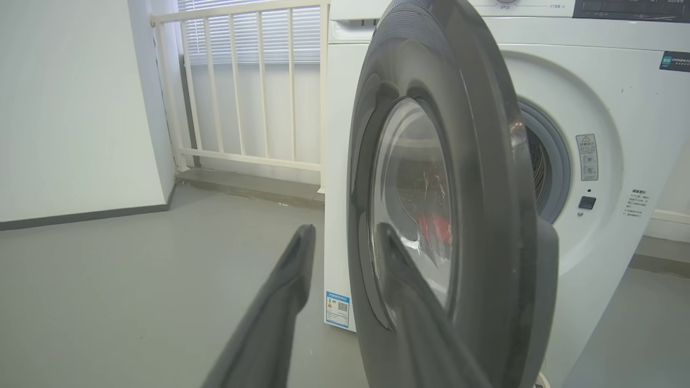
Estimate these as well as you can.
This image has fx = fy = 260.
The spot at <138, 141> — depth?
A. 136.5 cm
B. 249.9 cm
A
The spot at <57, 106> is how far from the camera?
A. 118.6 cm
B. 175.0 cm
A
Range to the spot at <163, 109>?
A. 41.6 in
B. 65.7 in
B
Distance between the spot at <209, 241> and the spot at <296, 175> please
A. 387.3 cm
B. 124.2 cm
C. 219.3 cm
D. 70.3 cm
D
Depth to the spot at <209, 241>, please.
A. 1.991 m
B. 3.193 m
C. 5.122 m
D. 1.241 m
D
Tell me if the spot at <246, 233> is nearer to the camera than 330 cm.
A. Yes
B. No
A
